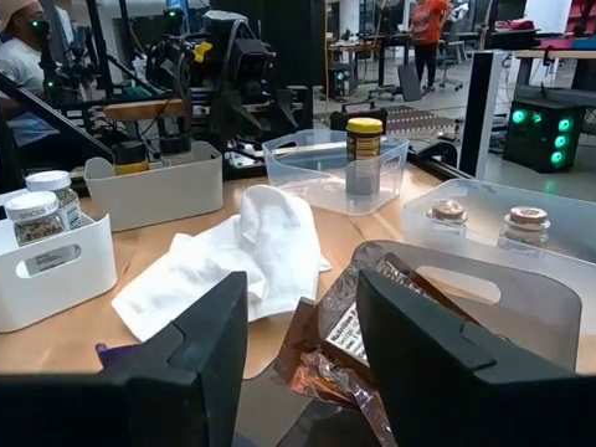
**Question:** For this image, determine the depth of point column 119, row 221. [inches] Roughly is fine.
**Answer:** Its depth is about 21 in.

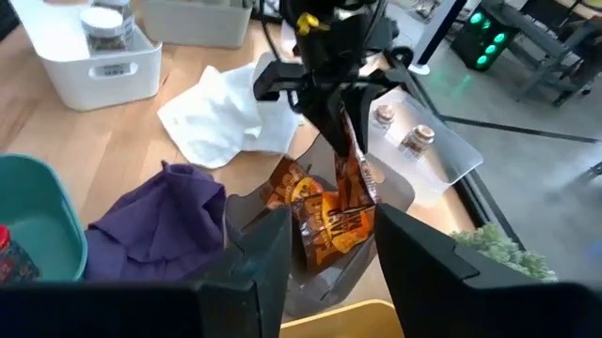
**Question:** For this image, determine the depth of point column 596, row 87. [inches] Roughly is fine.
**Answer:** Its depth is about 154 in.

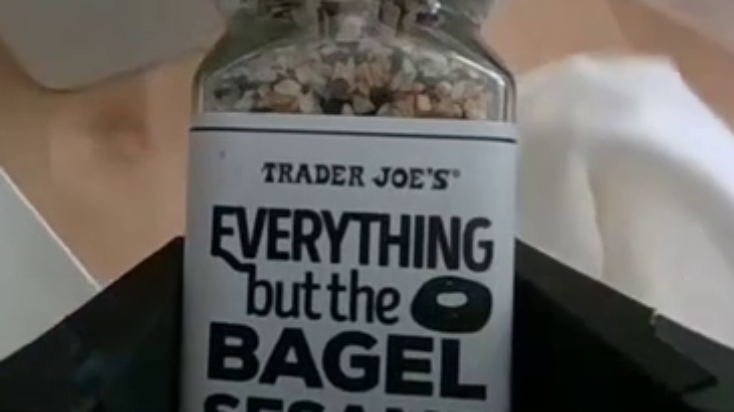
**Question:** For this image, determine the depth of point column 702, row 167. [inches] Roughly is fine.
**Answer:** Its depth is about 9 in.

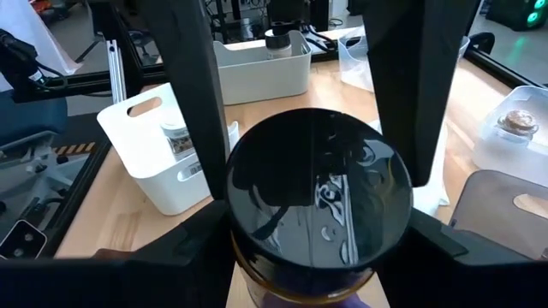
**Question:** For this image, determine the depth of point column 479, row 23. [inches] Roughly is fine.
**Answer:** Its depth is about 124 in.

